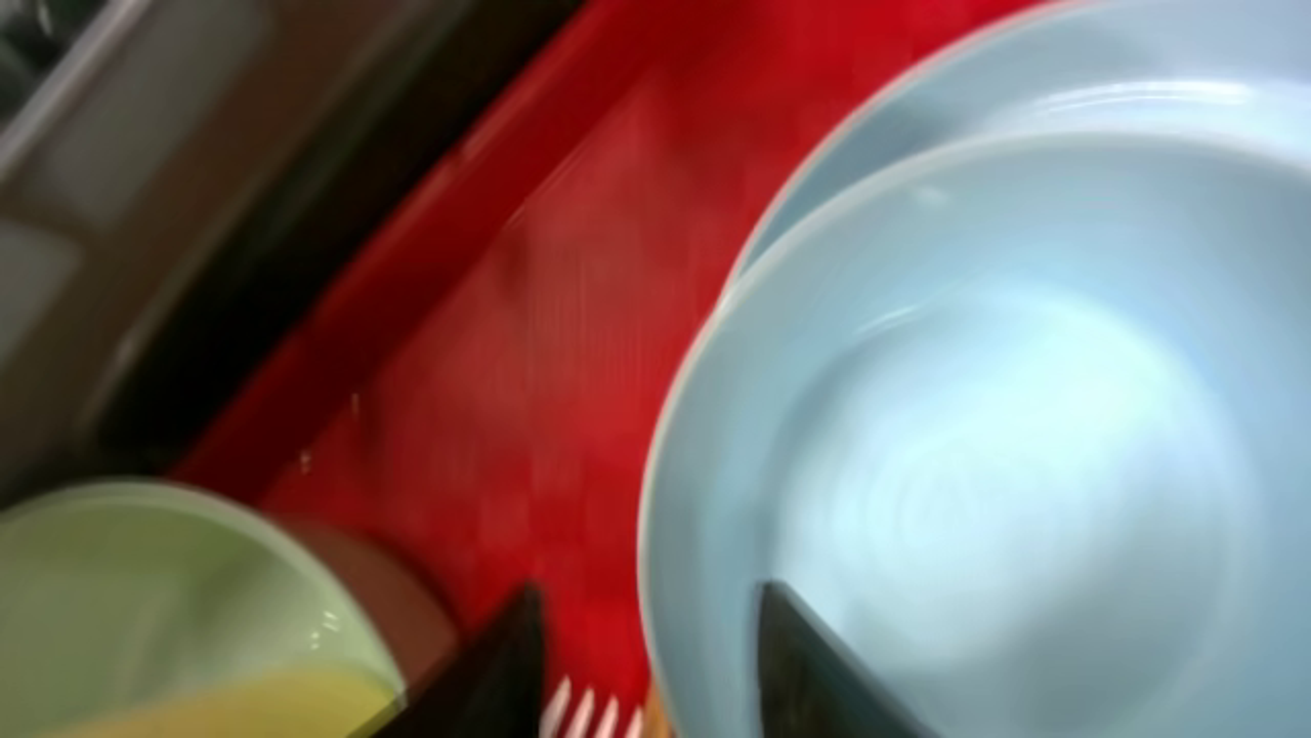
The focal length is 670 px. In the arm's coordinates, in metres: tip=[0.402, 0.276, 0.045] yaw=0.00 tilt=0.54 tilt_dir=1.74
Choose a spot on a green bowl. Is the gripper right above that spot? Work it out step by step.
Green bowl: at (166, 597)
Going straight down, the gripper lands at: (672, 553)
Error right in the image ≈ -0.119 m
Error up in the image ≈ -0.013 m
Image right, in the arm's axes = (cos(yaw), sin(yaw)) = (cos(0.00), sin(0.00)) = (1.000, 0.000)
Image up, in the arm's axes = (-sin(yaw), cos(yaw)) = (0.000, 1.000)
Move = error right · image right + error up · image up = -0.119 · (1.000, 0.000) + (-0.013) · (0.000, 1.000) = (-0.119, -0.013) m
New position = tip + move = (0.402, 0.276) + (-0.119, -0.013) = (0.283, 0.263) m
Length of the move = √((-0.119)² + (-0.013)²) = 0.120 m
Lined up (within 0.02 m)? 0.120 ≥ 0.02, so no
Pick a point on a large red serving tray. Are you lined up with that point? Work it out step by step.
Large red serving tray: at (439, 423)
Going straight down, the gripper lands at: (672, 553)
Error right in the image ≈ -0.055 m
Error up in the image ≈ 0.028 m
Image right, in the arm's axes = (cos(yaw), sin(yaw)) = (cos(0.00), sin(0.00)) = (1.000, 0.000)
Image up, in the arm's axes = (-sin(yaw), cos(yaw)) = (0.000, 1.000)
Move = error right · image right + error up · image up = -0.055 · (1.000, 0.000) + 0.028 · (0.000, 1.000) = (-0.055, 0.028) m
New position = tip + move = (0.402, 0.276) + (-0.055, 0.028) = (0.347, 0.304) m
Length of the move = √((-0.055)² + 0.028²) = 0.062 m
Lined up (within 0.02 m)? 0.062 ≥ 0.02, so no
